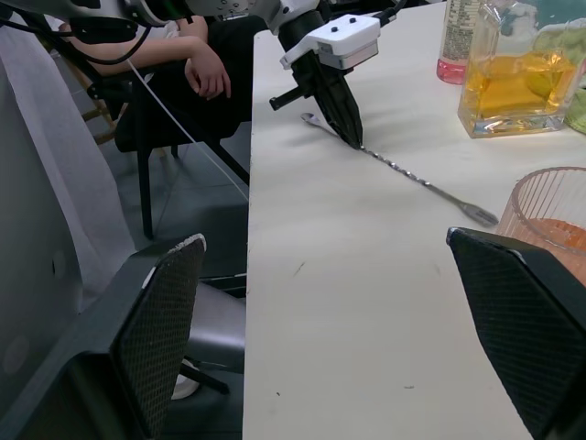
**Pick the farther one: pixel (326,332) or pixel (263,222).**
pixel (263,222)

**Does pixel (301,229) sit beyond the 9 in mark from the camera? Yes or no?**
yes

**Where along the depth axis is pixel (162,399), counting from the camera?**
2.9 in

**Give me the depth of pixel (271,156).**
15.3 in

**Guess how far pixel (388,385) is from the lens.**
8.5 in

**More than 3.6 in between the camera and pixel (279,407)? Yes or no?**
yes

